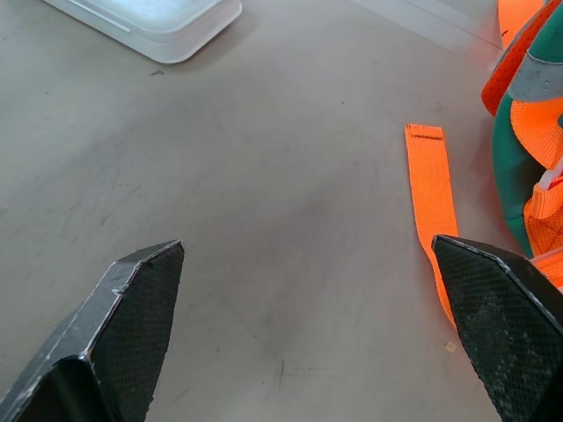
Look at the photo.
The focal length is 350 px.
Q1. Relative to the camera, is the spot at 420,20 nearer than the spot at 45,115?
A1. Nope

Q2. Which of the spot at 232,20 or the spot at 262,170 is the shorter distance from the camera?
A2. The spot at 262,170 is closer.

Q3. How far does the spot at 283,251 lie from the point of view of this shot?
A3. Approximately 168 millimeters.

